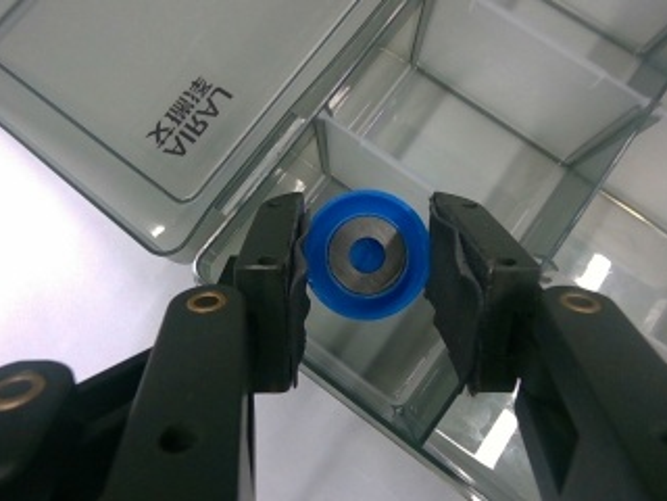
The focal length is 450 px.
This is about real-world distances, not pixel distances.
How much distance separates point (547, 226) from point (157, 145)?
0.384 feet

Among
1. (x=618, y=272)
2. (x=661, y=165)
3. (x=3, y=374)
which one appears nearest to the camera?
(x=3, y=374)

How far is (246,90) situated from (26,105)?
79 millimetres

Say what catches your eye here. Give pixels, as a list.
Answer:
- small blue ring (367, 255)

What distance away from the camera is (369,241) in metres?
0.095

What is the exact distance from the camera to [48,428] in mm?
52

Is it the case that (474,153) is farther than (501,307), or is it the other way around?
(474,153)

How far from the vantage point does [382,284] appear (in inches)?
3.76

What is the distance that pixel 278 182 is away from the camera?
0.148m

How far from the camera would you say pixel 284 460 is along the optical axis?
0.135m

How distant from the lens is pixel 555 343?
67 mm

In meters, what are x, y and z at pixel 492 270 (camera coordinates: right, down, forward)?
(0.026, 0.003, 0.073)

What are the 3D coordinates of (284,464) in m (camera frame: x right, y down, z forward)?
(-0.015, 0.064, 0.135)

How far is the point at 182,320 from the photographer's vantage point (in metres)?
0.070

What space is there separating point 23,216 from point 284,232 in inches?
4.49

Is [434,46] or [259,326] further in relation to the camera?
[434,46]

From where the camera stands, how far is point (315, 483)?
0.438 feet

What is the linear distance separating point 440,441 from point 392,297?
6.3 centimetres
